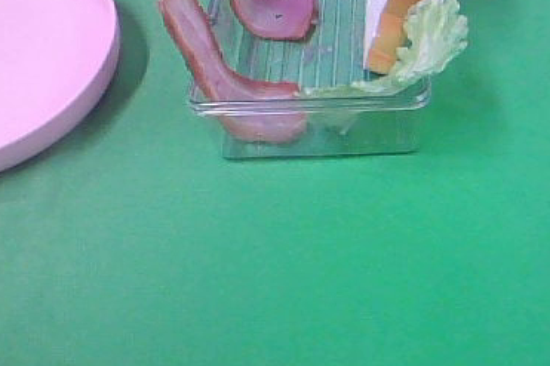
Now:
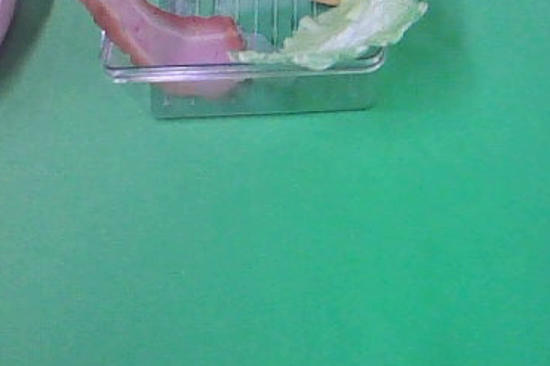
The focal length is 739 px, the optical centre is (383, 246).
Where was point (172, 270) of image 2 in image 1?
[229, 281]
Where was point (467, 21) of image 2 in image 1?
[501, 87]
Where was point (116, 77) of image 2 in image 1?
[199, 110]
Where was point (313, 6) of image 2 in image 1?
[366, 73]
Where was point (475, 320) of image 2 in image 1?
[506, 331]
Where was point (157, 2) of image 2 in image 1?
[235, 68]
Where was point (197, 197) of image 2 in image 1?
[256, 222]
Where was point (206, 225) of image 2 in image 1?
[262, 245]
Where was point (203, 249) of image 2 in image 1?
[258, 265]
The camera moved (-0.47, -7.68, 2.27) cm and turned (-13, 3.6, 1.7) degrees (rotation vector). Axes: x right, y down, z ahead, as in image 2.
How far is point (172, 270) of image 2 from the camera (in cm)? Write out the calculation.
Match in image 1: (229, 281)
Lens distortion: small
With the camera's turn undone = (229, 281) rotated by (13, -3.6, -1.7) degrees = (176, 117)
Shift in y = 117 - 270 = -153 px
Pixels from centre = 117 - 246 = -129 px
Depth = (focal length × move down - pixels from centre × move ahead) / shift = (739 × (-7.68) - (-129) × 2.27) / (-153) = (-5675.52 - (-292.83)) / (-153) = -5382.69 / (-153) = 35.2 cm
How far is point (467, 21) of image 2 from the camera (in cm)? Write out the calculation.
Match in image 1: (501, 87)
Lens distortion: small
With the camera's turn undone = (501, 87) rotated by (13, -3.6, -1.7) degrees = (453, -102)
Shift in y = -102 - 21 = -123 px
Pixels from centre = -102 - 246 = -348 px
Depth = (focal length × move down - pixels from centre × move ahead) / shift = (739 × (-7.68) - (-348) × 2.27) / (-123) = (-5675.52 - (-789.96)) / (-123) = -4885.56 / (-123) = 39.7 cm
